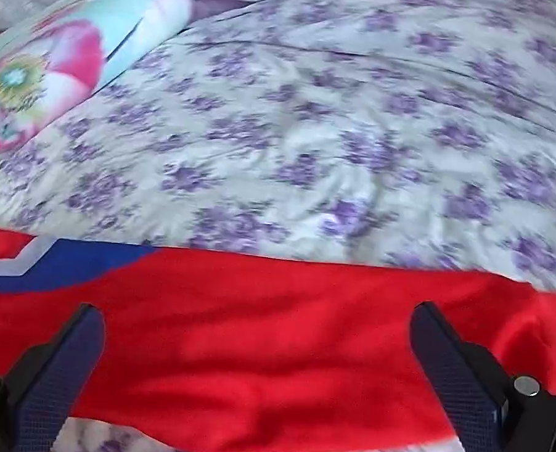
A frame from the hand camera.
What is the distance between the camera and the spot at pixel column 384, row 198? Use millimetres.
Approximately 301 millimetres.
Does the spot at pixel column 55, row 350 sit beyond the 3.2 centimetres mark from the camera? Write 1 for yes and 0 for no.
1
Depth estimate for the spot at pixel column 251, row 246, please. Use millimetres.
Approximately 278 millimetres.
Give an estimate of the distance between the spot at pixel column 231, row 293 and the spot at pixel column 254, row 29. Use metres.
Approximately 0.430 metres.
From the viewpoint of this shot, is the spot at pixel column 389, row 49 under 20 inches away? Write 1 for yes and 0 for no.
1
